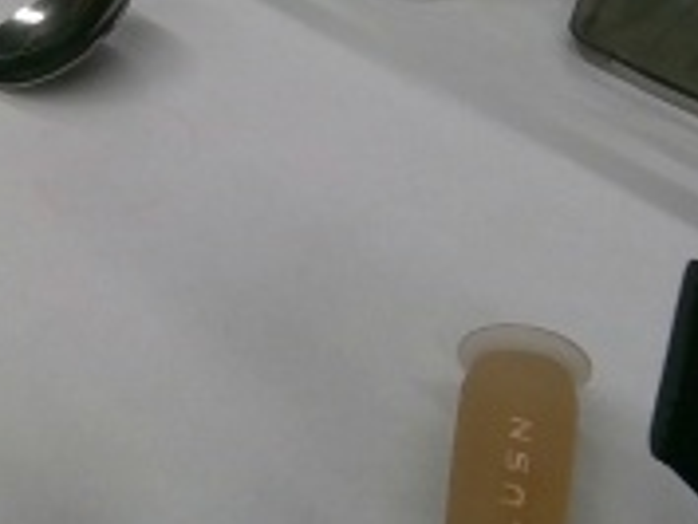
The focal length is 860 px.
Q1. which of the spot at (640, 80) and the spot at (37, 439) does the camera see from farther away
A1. It would be the spot at (640, 80).

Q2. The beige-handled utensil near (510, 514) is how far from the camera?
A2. About 13.3 cm.

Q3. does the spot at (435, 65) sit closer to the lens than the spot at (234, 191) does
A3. No

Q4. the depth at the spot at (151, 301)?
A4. About 16.8 cm.

